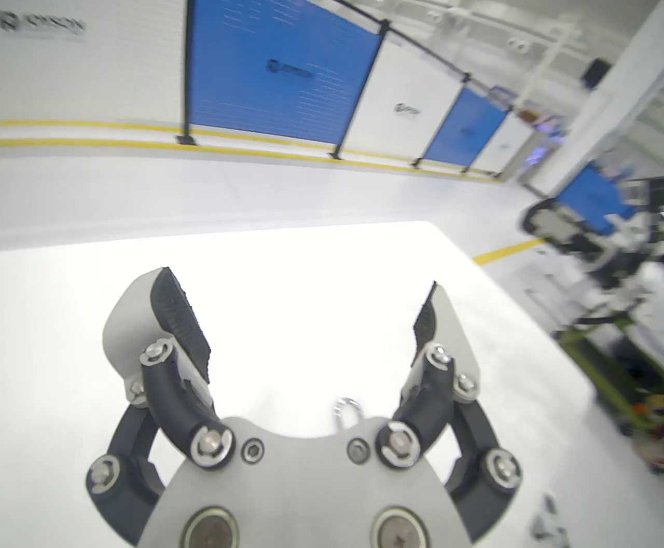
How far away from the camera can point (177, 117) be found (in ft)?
5.475

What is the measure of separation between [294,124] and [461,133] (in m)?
2.512

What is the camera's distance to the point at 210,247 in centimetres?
41.9

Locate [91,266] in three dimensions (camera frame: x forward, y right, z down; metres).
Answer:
(0.322, -0.304, -0.015)

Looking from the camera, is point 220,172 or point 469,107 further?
point 469,107

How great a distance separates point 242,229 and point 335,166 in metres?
1.358

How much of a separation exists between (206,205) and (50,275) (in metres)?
1.241

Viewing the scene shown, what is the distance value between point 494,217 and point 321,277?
3455 mm

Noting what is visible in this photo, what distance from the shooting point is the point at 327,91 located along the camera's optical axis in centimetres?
203.0

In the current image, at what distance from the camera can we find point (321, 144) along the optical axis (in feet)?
7.908

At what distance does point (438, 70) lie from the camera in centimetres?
235.0

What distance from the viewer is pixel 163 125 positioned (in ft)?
5.466

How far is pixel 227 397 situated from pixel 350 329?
20.8cm

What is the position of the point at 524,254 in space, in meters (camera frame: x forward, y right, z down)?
(2.529, 2.222, -0.246)

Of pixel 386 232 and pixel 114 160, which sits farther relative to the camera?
pixel 114 160

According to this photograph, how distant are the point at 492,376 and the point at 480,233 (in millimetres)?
2585

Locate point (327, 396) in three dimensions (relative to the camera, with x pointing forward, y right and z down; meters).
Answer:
(0.320, 0.016, 0.155)

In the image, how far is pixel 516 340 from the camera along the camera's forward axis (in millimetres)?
534

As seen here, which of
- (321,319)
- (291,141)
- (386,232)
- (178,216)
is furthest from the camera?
(291,141)

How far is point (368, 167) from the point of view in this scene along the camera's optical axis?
2584mm

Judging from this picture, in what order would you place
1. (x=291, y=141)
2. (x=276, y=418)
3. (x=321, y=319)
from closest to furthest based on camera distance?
(x=276, y=418) → (x=321, y=319) → (x=291, y=141)

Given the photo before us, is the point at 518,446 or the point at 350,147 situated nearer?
the point at 518,446

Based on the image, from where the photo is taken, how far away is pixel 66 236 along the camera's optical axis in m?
1.031
